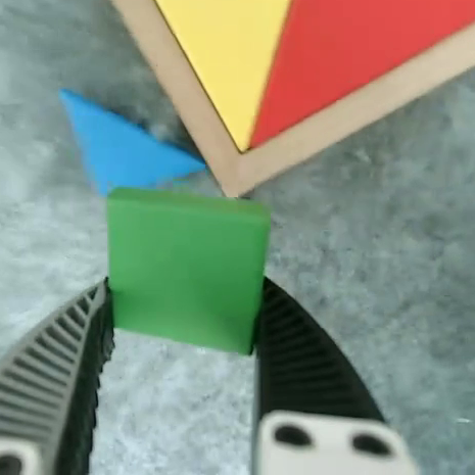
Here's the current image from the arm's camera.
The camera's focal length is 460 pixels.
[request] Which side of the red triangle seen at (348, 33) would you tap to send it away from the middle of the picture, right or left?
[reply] left
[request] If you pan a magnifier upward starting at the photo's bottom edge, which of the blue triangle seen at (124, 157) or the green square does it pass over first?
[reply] the green square
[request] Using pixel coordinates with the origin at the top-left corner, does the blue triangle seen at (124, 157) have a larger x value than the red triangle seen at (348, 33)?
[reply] no
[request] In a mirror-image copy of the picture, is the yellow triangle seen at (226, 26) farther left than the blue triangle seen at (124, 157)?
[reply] yes
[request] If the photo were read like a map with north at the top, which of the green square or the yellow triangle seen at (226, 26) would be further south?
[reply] the green square
